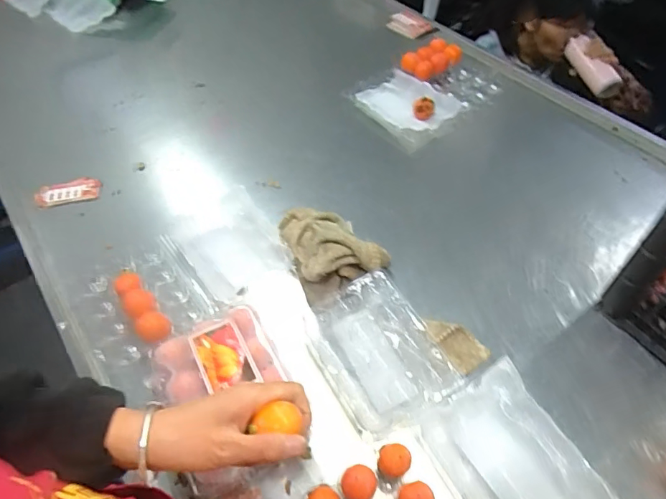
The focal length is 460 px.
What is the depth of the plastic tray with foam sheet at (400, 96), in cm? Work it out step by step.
Opposite edges: (389, 141), (494, 79)
Actual size ~ 27.9 cm
Size in pixels = sqrt((494 - 389)**2 + (141 - 79)**2) = 122 px
Distance = focal length * actual size / size in pixels = 460 * 27.9 / 122 = 105.2 cm
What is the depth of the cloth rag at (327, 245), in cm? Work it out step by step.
Opposite edges: (287, 248), (384, 248)
Actual size ~ 15.4 cm
Size in pixels = 384 - 287 = 97 px
Distance = focal length * actual size / size in pixels = 460 * 15.4 / 97 = 73.0 cm
